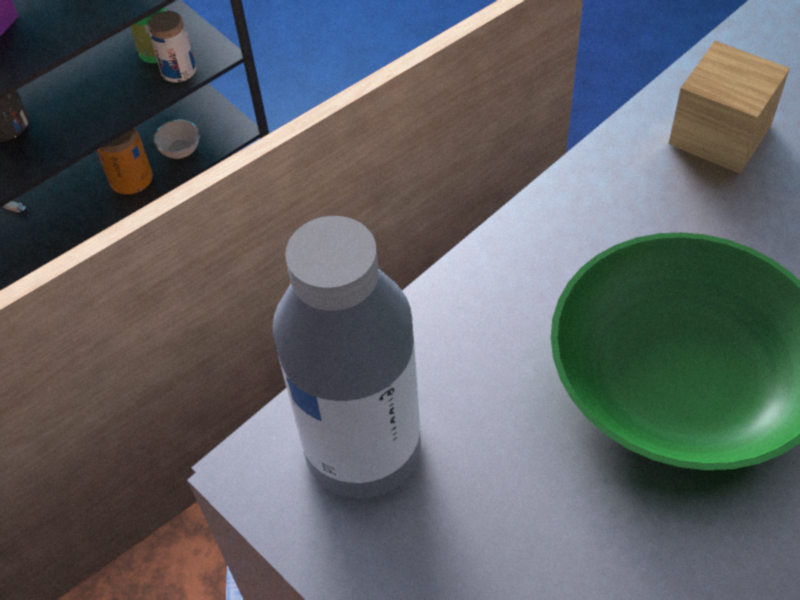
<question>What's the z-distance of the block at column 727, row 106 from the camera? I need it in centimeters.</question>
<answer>From the viewpoint of this photo, the block at column 727, row 106 is 52.0 cm away.</answer>
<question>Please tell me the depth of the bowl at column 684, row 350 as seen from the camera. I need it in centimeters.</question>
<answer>The picture puts the bowl at column 684, row 350 at a depth of 48.3 cm.</answer>
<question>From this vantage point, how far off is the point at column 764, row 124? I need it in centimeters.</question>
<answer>In camera coordinates, the point at column 764, row 124 has a depth of 54.3 cm.</answer>
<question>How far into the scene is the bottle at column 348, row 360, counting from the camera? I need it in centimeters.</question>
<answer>The distance between the lens and the bottle at column 348, row 360 is 37.3 cm.</answer>
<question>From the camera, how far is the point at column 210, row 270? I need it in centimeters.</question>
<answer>The depth of the point at column 210, row 270 is 119.1 cm.</answer>
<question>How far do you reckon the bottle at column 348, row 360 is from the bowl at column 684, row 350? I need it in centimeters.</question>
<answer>The vector from the bottle at column 348, row 360 to the bowl at column 684, row 350 has a length of 18.1 cm.</answer>
